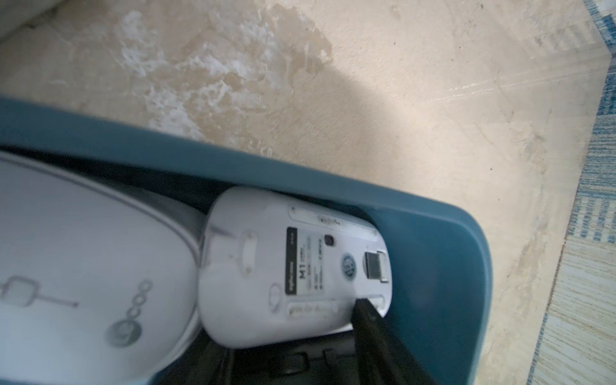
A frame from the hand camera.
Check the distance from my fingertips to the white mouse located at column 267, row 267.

0.039 m

